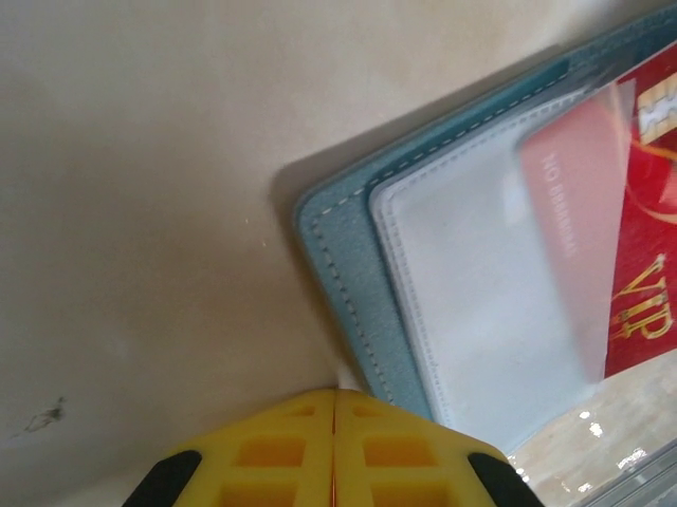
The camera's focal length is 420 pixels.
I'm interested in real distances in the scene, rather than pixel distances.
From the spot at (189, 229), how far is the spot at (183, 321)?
16 mm
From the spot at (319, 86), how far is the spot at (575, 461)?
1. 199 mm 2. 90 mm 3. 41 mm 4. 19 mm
1.
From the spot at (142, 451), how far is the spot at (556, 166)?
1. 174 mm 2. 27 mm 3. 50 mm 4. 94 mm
4.
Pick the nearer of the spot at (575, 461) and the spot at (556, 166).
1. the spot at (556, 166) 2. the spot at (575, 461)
1.
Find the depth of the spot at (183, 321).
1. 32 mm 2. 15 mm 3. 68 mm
3.
